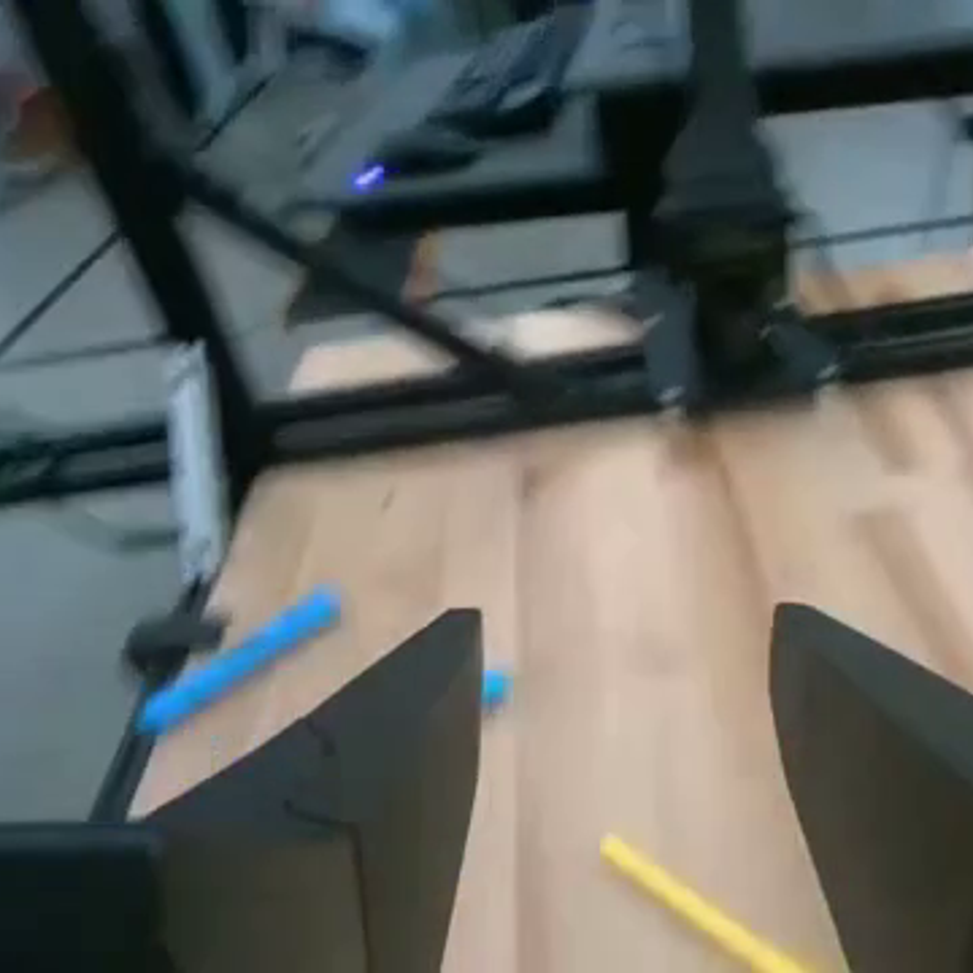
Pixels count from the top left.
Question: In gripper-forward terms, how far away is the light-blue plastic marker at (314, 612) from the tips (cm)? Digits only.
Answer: 35.6

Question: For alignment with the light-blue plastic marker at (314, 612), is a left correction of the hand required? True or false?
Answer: True.

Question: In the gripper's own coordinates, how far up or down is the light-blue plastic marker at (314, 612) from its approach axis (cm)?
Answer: down by 18.8

